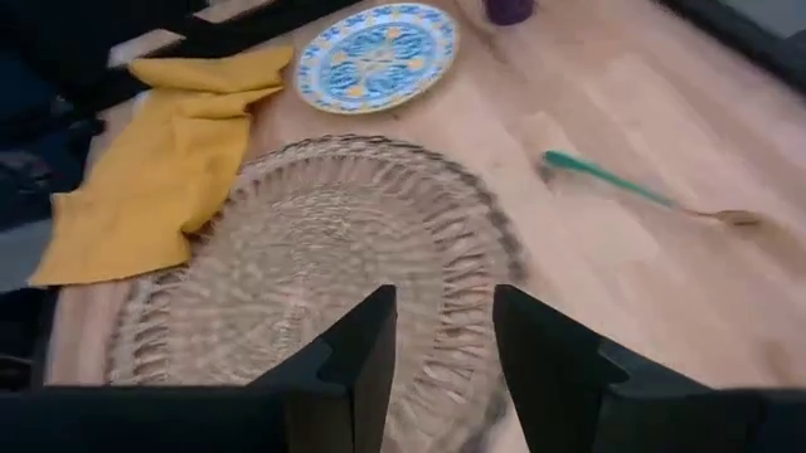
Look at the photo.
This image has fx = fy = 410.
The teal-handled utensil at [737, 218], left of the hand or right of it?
right
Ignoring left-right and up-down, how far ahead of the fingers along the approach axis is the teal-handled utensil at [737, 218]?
7.7 inches
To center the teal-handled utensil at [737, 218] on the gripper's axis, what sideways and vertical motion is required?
right: 9.5 inches / down: 1.8 inches
